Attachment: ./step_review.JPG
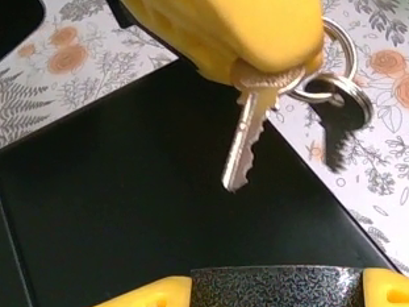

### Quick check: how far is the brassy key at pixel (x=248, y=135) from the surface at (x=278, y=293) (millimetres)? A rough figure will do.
37 mm.

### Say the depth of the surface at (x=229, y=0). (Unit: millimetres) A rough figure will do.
102 mm.

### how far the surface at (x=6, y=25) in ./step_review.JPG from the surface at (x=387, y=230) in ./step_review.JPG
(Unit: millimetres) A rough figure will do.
240 mm.

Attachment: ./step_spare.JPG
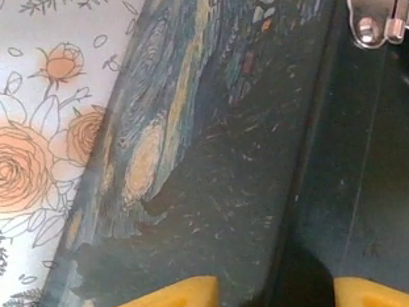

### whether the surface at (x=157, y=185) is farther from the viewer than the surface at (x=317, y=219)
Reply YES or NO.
YES.

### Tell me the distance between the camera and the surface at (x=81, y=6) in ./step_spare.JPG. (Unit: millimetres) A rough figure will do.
259 mm.

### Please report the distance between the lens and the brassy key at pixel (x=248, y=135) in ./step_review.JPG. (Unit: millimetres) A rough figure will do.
110 mm.

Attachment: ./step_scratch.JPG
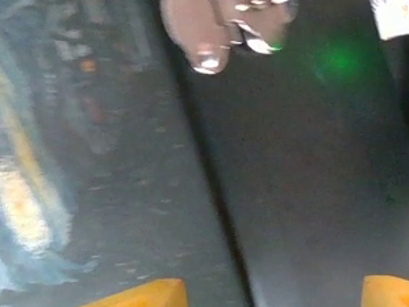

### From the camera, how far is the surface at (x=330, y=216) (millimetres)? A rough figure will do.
126 mm.

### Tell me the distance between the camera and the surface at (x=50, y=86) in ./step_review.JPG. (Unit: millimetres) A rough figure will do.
489 mm.

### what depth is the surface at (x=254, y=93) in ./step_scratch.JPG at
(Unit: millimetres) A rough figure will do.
113 mm.

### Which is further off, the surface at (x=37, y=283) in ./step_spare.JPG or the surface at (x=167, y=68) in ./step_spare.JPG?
The surface at (x=37, y=283) in ./step_spare.JPG.

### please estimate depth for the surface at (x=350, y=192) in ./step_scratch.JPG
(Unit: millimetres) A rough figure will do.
133 mm.

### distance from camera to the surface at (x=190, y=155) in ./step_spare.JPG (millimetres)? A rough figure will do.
135 mm.

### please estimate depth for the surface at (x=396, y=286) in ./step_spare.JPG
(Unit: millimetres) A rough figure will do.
100 mm.

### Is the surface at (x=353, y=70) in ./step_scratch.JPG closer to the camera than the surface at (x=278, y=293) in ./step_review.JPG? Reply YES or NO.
NO.

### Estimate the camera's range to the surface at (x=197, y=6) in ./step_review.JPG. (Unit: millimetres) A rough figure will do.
108 mm.

